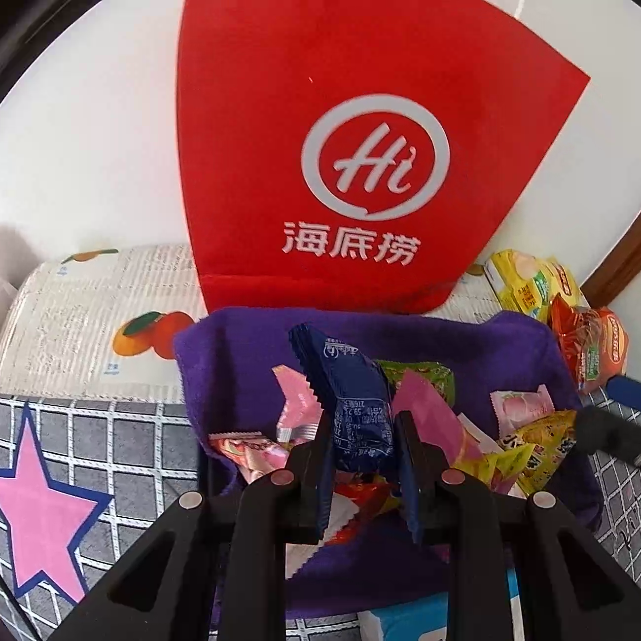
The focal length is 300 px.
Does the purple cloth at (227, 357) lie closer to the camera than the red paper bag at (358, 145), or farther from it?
Farther
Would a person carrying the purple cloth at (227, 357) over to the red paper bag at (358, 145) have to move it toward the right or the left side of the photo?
Right
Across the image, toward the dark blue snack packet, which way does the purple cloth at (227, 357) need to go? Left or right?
Right
